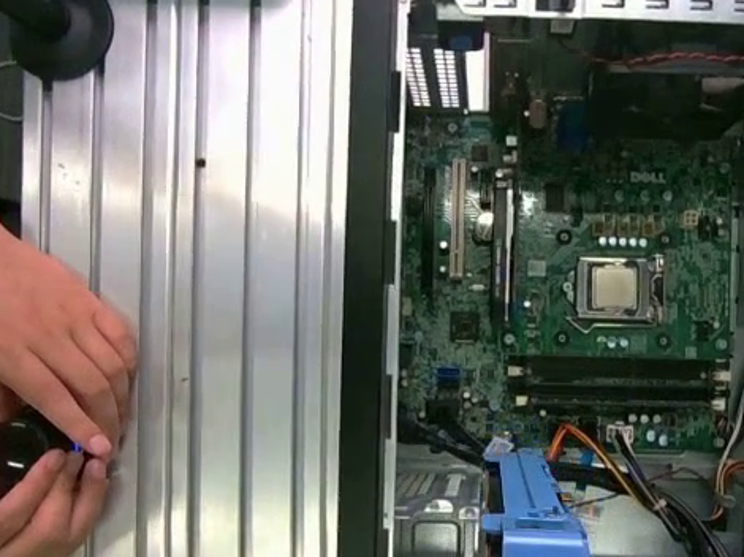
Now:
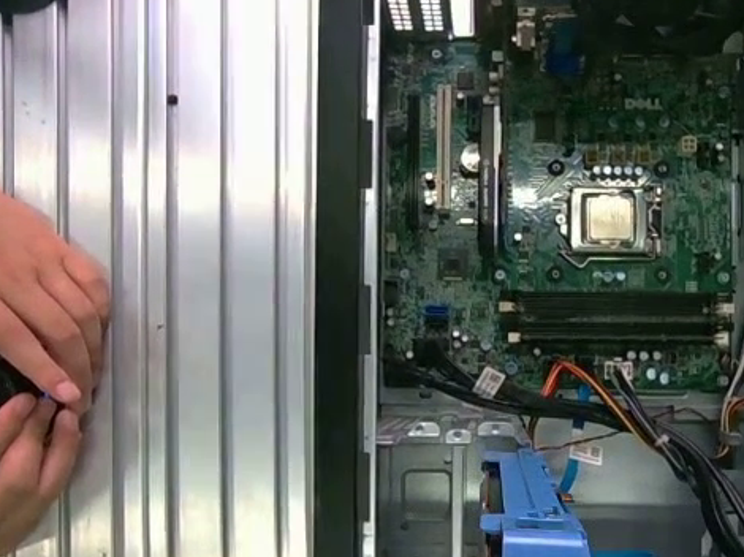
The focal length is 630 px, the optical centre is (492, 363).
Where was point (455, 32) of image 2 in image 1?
[470, 107]
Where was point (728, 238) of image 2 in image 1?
[727, 306]
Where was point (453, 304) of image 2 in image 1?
[464, 365]
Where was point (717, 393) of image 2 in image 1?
[714, 453]
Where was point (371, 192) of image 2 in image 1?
[394, 287]
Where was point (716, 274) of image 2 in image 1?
[714, 341]
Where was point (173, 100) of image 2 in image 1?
[201, 164]
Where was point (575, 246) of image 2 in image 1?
[581, 312]
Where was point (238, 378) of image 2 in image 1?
[257, 430]
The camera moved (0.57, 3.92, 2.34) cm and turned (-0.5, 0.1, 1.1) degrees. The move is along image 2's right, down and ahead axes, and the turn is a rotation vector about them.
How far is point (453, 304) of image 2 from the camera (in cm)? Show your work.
In image 1: (464, 365)
Lens distortion: small
Corrected for the turn = (464, 365) rotated by (0.5, -0.1, -1.1) degrees = (463, 360)
Shift in y = 360 - 304 = 56 px
Pixels from centre = 360 - 363 = -3 px
Depth = (focal length * move down - pixels from centre * move ahead) / shift = (630 * 3.92 - (-3) * 2.34) / 56 = (2469.6 - (-7.02)) / 56 = 2476.62 / 56 = 44.2 cm
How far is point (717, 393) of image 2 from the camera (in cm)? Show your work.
In image 1: (714, 453)
Lens distortion: small
Corrected for the turn = (714, 453) rotated by (0.5, -0.1, -1.1) degrees = (714, 443)
Shift in y = 443 - 393 = 50 px
Pixels from centre = 443 - 363 = 80 px
Depth = (focal length * move down - pixels from centre * move ahead) / shift = (630 * 3.92 - 80 * 2.34) / 50 = (2469.6 - 187.2) / 50 = 2282.4 / 50 = 45.6 cm
